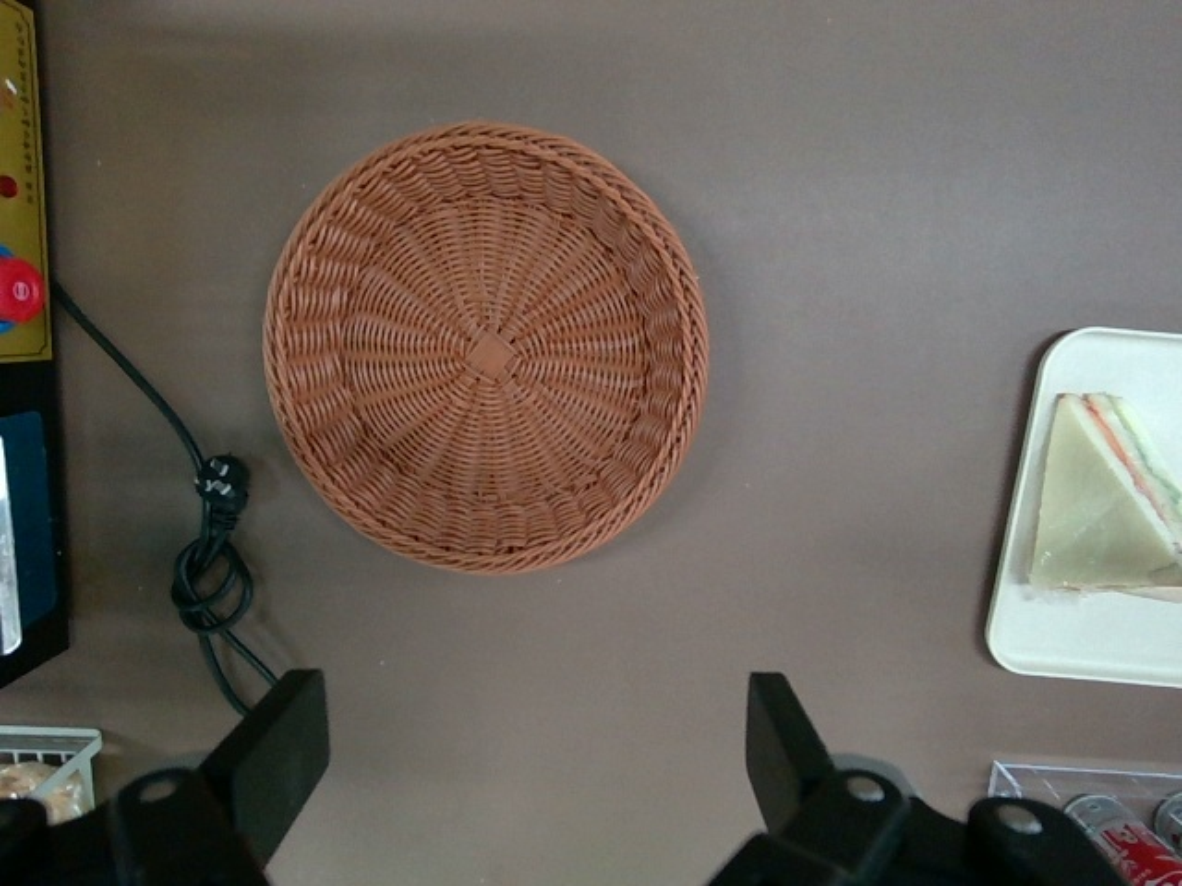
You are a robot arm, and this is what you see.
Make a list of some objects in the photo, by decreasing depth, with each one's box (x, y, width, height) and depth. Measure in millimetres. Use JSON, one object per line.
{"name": "white plastic basket", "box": [0, 725, 102, 87], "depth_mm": 573}
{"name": "clear plastic container", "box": [988, 760, 194, 63], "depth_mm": 570}
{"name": "red soda can", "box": [1064, 796, 118, 90], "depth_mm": 559}
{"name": "black coiled cable", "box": [52, 281, 225, 433], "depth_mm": 554}
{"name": "white rectangular plate", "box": [986, 327, 196, 360], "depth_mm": 547}
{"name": "yellow black control box", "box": [0, 0, 68, 687], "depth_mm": 514}
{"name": "round wicker basket", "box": [264, 124, 443, 448], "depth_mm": 510}
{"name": "sandwich", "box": [1029, 393, 153, 207], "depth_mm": 477}

